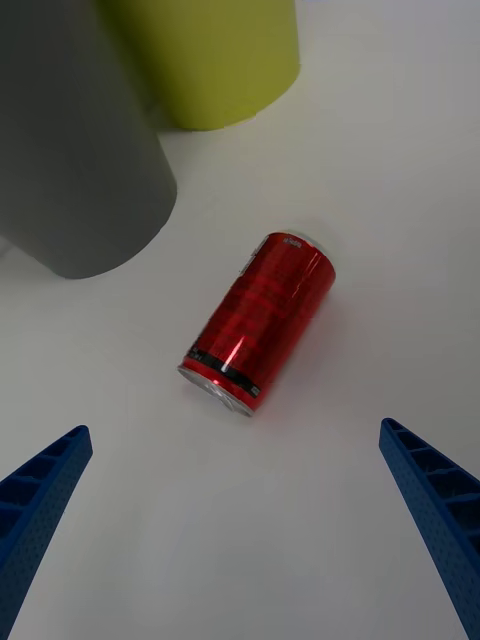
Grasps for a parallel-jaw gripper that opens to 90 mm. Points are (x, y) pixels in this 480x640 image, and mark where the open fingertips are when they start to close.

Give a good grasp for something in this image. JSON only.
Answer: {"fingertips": [[212, 309], [335, 349]]}

